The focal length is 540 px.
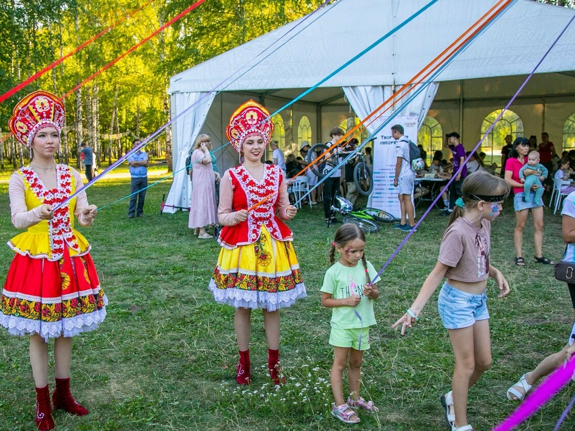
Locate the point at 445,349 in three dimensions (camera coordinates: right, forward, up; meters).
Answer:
(1.16, 3.99, -0.98)

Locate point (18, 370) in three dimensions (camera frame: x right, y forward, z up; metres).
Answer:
(-1.88, 3.75, -1.08)

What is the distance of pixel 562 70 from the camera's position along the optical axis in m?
8.98

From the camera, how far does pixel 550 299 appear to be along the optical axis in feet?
16.9

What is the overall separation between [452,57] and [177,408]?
2.57 m

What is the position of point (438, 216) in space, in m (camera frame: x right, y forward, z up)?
(2.98, 10.78, -0.02)

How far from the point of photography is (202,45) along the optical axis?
20475mm

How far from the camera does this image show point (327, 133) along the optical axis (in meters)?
18.3

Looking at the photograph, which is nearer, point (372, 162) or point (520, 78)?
point (372, 162)

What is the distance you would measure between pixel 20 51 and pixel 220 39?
322 inches

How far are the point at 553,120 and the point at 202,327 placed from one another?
1501 cm

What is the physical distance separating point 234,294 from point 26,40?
1286 cm

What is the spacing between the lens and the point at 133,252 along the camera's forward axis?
303 inches

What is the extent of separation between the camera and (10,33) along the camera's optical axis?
1320 cm

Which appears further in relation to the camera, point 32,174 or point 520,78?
point 520,78

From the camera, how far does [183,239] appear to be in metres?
8.67

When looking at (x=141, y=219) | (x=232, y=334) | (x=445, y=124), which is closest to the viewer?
(x=232, y=334)

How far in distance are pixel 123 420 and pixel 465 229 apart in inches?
85.2

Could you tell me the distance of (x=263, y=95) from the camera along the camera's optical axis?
1432 centimetres

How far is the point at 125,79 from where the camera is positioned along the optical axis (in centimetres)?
2923

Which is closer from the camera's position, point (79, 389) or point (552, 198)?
point (79, 389)

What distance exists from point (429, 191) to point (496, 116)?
552 cm

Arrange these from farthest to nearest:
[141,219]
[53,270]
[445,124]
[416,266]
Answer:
[445,124]
[141,219]
[416,266]
[53,270]
